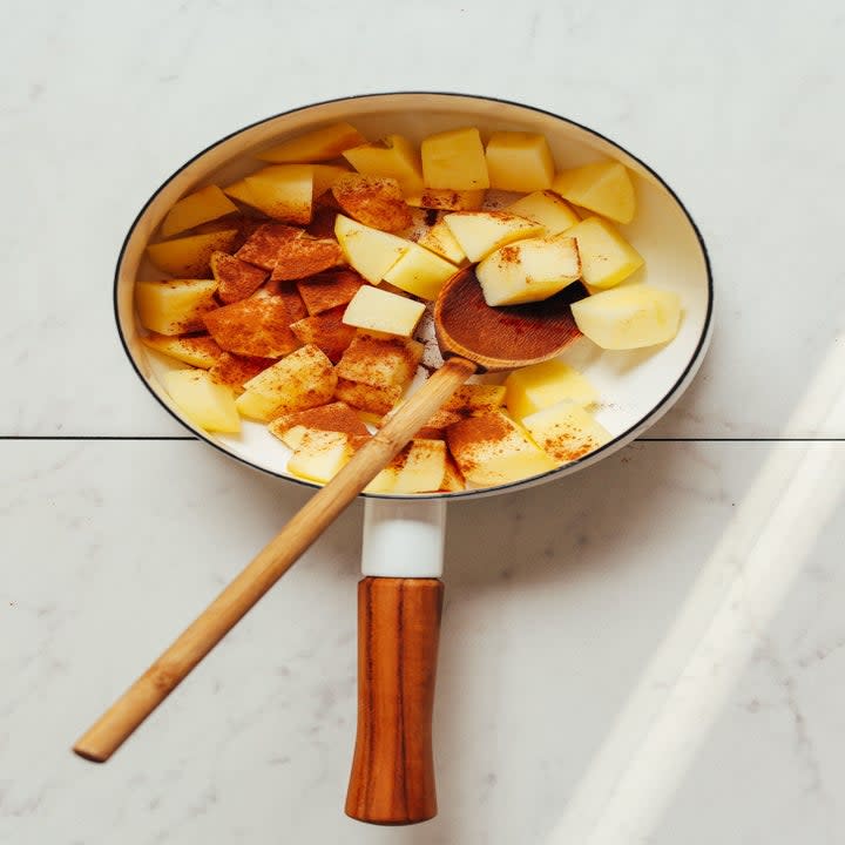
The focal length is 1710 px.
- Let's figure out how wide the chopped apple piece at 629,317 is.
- Roughly 2.5 cm.
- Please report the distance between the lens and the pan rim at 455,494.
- It's 65.0 cm away.
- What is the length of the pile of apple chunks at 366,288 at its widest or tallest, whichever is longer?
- Roughly 22.2 cm.
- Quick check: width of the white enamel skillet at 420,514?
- Roughly 19.3 cm.
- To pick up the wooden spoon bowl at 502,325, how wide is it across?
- roughly 6.0 cm
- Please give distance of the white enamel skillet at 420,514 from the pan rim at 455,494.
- My estimate is 1.6 cm.
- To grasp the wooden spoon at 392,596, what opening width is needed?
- Around 6.5 cm, I'd say.
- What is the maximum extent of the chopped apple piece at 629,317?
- It measures roughly 4.3 cm.
